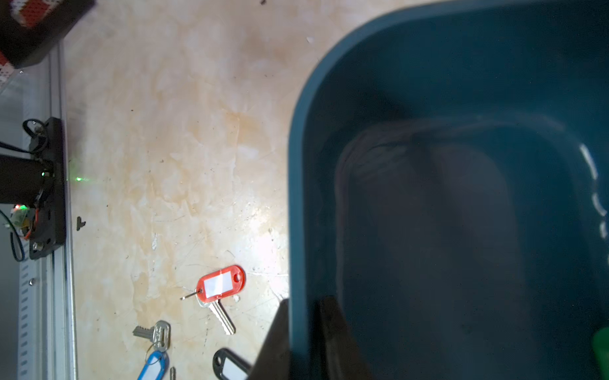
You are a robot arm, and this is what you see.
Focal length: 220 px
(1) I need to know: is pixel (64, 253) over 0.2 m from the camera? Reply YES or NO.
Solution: YES
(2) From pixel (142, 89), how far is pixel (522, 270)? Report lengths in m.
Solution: 0.412 m
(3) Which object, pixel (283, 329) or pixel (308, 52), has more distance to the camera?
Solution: Pixel (308, 52)
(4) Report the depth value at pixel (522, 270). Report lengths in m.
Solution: 0.125 m
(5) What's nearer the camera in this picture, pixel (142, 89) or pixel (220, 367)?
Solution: Pixel (220, 367)
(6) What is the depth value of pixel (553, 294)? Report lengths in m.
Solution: 0.119 m
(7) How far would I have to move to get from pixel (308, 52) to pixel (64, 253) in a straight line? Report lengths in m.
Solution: 0.405 m
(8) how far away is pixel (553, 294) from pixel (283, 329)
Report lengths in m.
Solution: 0.149 m
